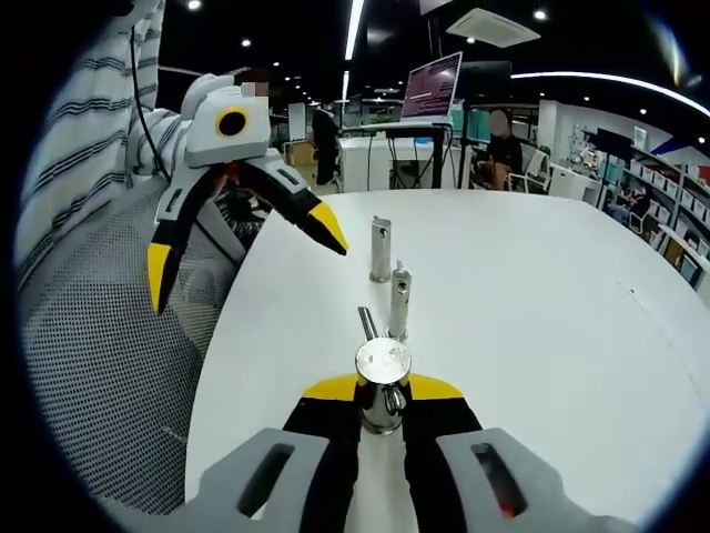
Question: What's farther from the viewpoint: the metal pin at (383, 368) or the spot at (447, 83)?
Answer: spot at (447, 83)

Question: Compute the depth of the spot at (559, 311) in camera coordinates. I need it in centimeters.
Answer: 19.6

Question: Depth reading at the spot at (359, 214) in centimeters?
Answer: 41.7

